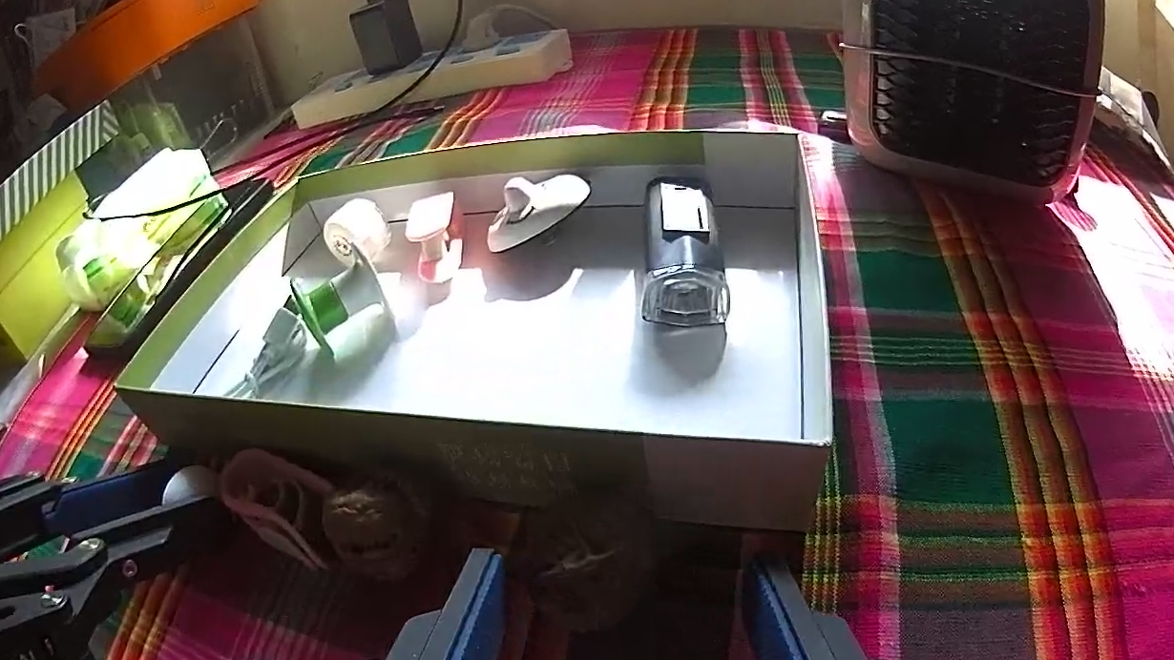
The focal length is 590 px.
Input: With the gripper fingers opening to 0.01 meters, is the brown fuzzy ball narrow enough to fit between them? (yes/no)
Output: no
Input: The small heater is where the brown fuzzy ball has to end up. Which way does it move, left or right?
Output: right
Input: So to get the brown fuzzy ball to the small heater, are we moving it closer to the camera or farther from the camera?
Output: farther
Input: For the brown fuzzy ball to reach the small heater, which vertical direction in the image does it need to move?
Output: up
